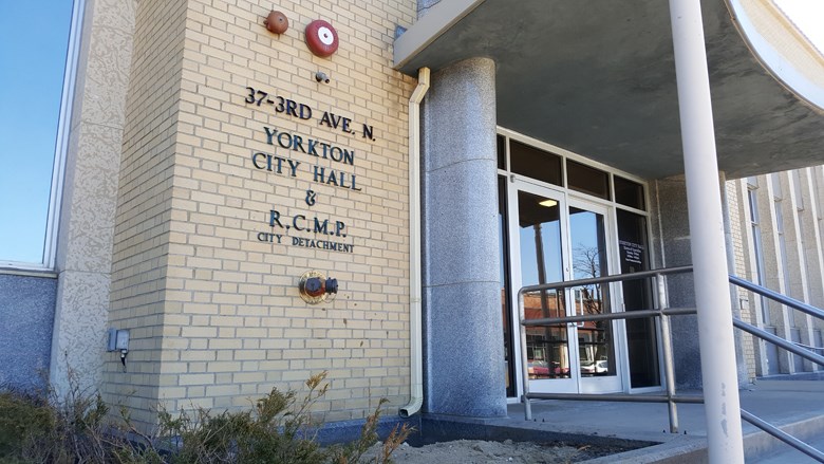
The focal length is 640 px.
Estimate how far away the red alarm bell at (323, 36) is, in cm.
558.6
